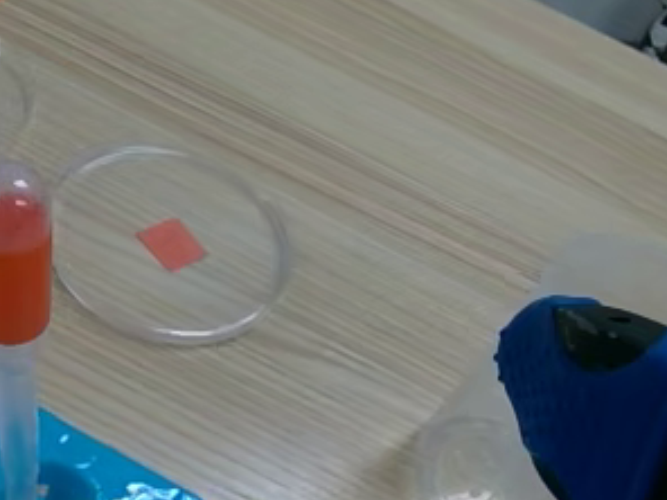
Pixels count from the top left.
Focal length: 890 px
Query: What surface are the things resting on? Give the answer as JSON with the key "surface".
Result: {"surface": "light wood-grain tabletop"}
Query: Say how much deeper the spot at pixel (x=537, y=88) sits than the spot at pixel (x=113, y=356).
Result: 19.4 centimetres.
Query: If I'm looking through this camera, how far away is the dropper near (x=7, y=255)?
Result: 11.5 centimetres.
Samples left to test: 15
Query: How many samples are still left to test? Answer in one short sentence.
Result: There are 15 samples left to test.
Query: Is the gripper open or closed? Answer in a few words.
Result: Can't tell from this view.
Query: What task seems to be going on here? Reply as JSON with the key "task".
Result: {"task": "a simple lab-style test or sample handling task"}
